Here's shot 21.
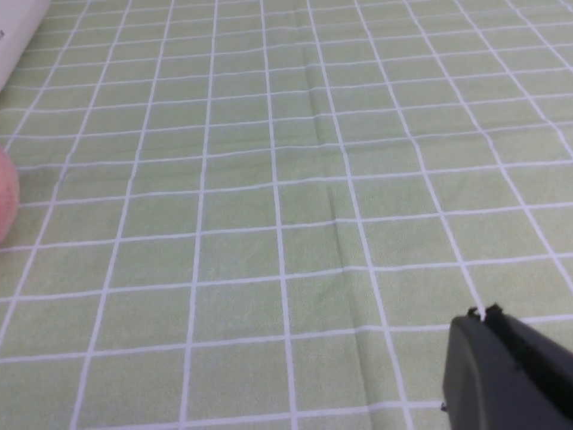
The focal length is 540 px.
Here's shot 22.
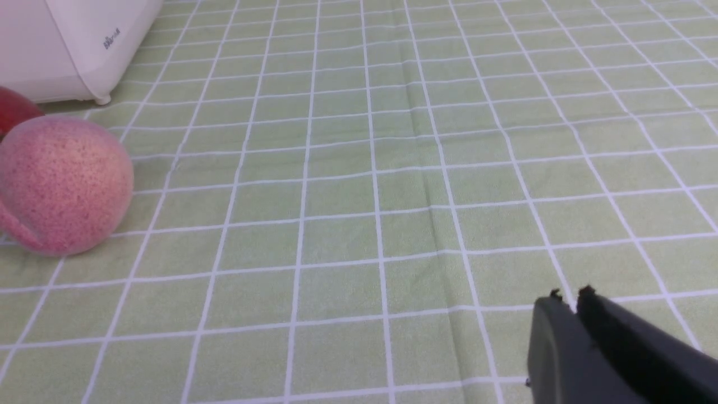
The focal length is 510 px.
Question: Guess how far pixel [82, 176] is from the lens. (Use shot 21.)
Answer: I'd say 36.5 cm.

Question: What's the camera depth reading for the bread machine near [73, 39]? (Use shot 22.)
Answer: Maybe 37.9 cm.

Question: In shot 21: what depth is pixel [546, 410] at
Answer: That's 8.2 cm.

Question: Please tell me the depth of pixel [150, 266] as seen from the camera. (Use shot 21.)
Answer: Pixel [150, 266] sits about 30.0 cm away.

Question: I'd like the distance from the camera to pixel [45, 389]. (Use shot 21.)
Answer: Somewhere near 24.6 cm.

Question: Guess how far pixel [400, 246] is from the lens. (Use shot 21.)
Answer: Depth: 30.0 cm.

